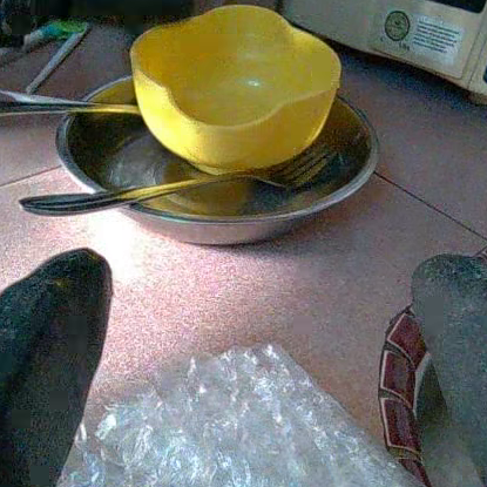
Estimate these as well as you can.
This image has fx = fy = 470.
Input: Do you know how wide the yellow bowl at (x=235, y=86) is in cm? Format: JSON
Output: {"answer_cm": 10.3}
